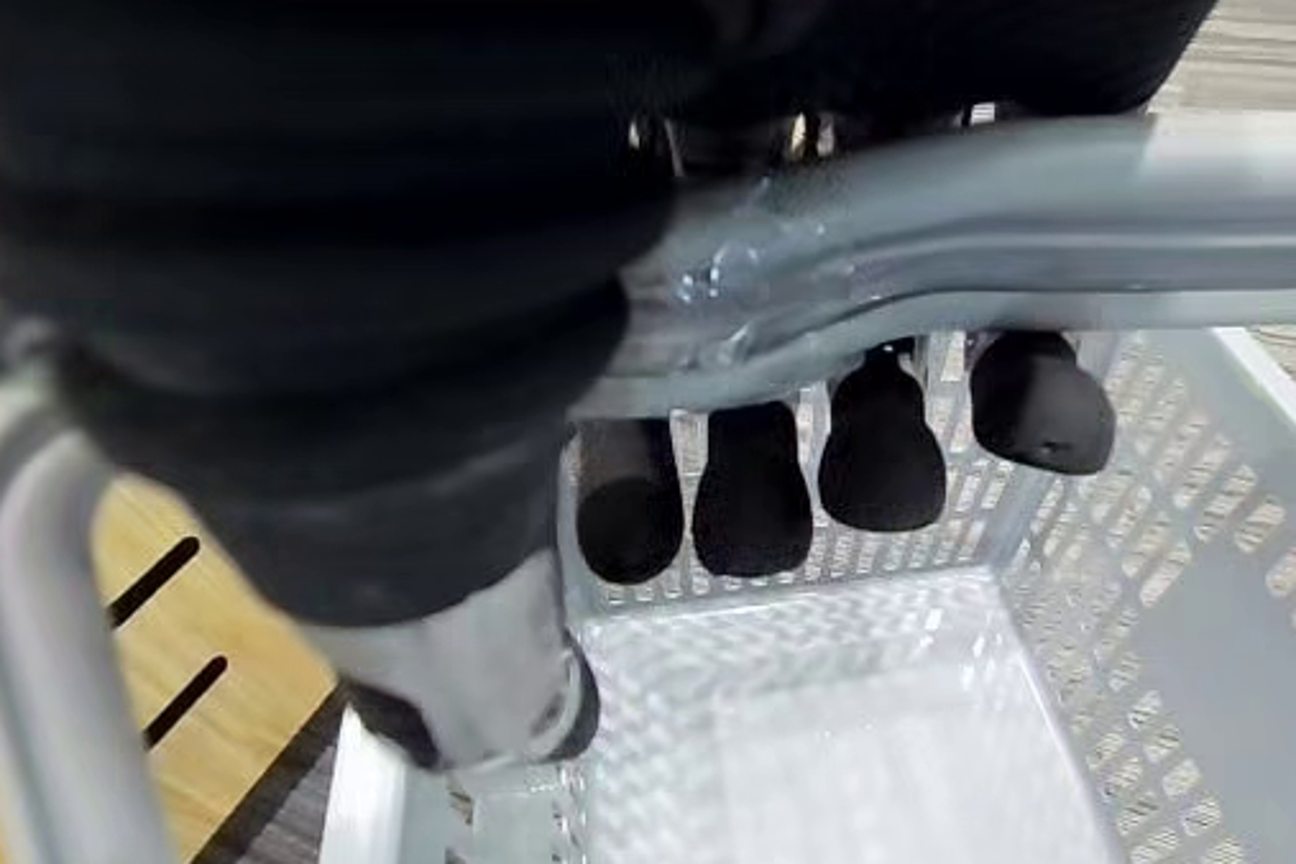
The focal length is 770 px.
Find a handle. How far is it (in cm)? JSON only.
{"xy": [1141, 218], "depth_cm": 8.0}
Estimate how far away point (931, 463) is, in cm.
11.9
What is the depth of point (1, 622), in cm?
7.0
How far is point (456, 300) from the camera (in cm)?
5.3
